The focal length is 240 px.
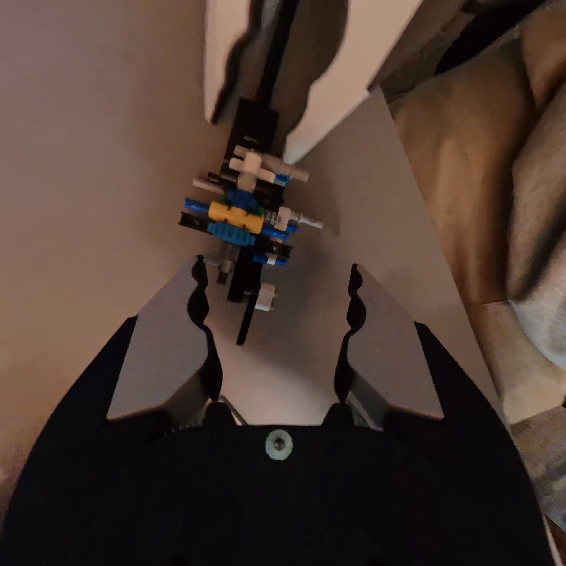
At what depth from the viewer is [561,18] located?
0.619ft

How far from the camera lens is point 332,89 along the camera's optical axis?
110 millimetres

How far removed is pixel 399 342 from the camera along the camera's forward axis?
3.13 inches

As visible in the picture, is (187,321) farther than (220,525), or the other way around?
(187,321)

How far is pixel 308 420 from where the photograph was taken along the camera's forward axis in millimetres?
197

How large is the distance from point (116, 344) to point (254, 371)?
0.12 m

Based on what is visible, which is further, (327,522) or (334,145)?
(334,145)

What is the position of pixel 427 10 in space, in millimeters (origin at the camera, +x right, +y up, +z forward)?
(54, 101, 88)

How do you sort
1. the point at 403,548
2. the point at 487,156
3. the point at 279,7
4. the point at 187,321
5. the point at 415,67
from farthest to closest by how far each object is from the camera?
the point at 415,67 → the point at 487,156 → the point at 279,7 → the point at 187,321 → the point at 403,548

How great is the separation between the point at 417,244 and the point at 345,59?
0.420ft

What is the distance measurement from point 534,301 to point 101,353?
28.9 centimetres

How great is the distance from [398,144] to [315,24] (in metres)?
0.09

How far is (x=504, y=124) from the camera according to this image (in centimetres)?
20.8

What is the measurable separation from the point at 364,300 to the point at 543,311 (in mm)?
205

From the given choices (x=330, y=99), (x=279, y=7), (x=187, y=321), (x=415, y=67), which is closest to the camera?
(x=187, y=321)

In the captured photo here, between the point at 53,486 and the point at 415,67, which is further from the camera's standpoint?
the point at 415,67

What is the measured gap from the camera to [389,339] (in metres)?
0.08

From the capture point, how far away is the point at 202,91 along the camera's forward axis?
0.470 ft

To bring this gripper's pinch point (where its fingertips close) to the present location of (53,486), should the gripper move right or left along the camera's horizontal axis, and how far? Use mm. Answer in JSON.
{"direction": "left", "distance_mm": 46}

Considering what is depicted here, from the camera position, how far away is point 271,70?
0.464ft

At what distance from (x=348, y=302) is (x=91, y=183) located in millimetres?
186

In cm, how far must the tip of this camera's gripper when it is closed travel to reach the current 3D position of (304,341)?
6.9

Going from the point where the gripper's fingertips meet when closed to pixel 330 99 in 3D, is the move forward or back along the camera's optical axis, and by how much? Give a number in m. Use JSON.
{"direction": "back", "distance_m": 0.039}

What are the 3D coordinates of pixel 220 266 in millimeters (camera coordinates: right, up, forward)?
(-39, 10, 146)

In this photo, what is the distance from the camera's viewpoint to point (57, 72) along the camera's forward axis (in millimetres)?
132

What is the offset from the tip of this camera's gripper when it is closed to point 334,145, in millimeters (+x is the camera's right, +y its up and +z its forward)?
(34, 78, 7)

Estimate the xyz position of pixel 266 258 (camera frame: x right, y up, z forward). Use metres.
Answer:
(-0.010, 0.014, 0.139)
